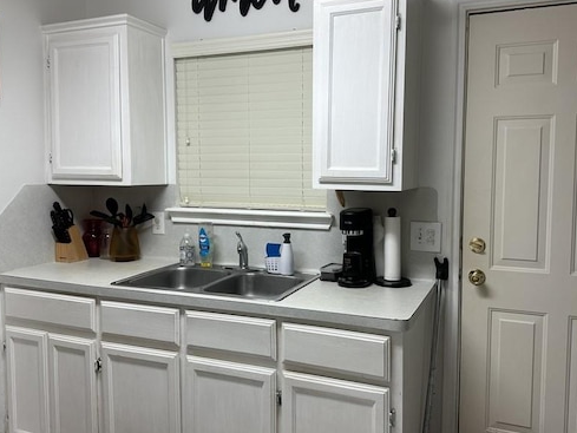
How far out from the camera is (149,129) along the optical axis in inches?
107

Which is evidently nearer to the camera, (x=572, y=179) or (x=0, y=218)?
(x=572, y=179)

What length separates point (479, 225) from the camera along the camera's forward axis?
228 cm

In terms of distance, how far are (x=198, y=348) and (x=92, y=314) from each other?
1.81 ft

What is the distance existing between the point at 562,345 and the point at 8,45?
9.56ft

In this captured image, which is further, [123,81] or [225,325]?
[123,81]

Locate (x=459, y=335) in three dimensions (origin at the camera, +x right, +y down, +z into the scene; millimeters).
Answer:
(767, 534, 2336)

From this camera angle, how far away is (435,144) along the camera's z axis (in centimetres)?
231

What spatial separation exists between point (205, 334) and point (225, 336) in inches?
3.8

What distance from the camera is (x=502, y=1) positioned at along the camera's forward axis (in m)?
2.15

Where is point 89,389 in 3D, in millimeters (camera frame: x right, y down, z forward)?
(-908, 789, 2374)

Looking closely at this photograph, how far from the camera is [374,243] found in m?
2.44

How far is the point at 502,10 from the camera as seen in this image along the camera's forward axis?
2170 mm

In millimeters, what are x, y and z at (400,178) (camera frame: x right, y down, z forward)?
(449, -151, 2076)

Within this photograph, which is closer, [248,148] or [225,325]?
[225,325]

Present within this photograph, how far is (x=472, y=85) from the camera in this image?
2.24 metres

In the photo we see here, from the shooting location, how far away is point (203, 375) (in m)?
2.14

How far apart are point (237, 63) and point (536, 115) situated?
144 centimetres

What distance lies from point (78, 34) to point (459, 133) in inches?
76.8

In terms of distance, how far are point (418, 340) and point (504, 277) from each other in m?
0.50

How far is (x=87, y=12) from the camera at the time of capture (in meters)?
3.04
